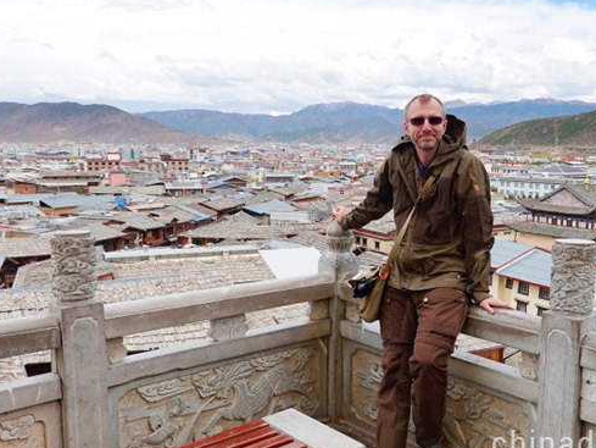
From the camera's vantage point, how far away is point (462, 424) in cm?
345

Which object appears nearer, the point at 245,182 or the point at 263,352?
the point at 263,352

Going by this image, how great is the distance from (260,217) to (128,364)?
4552 cm

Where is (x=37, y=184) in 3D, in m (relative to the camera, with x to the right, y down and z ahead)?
(-29.05, -4.39, 68.51)

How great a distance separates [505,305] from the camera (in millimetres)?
3184

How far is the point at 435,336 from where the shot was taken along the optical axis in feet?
10.1

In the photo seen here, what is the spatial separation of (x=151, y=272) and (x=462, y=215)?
16.8 metres

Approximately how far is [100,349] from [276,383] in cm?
128

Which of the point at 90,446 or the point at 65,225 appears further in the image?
the point at 65,225

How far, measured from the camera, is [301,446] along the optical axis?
279 centimetres

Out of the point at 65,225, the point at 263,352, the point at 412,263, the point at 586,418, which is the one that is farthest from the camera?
the point at 65,225

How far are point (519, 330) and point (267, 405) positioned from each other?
1.81 m

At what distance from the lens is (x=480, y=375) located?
3284 millimetres

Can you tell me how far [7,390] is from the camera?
9.65ft

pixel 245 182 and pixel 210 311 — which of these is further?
pixel 245 182

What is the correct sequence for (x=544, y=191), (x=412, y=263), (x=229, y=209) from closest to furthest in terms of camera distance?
(x=412, y=263) → (x=229, y=209) → (x=544, y=191)

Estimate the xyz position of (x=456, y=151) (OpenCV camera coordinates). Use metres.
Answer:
(0.89, -0.40, 3.18)

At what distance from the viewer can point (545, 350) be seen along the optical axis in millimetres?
2903

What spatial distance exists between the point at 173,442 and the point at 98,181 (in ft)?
256

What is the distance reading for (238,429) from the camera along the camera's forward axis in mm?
3027

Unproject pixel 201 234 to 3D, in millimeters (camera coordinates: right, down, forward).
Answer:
(-6152, 711, 38433)

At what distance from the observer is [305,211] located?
48370 mm

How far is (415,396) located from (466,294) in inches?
25.0
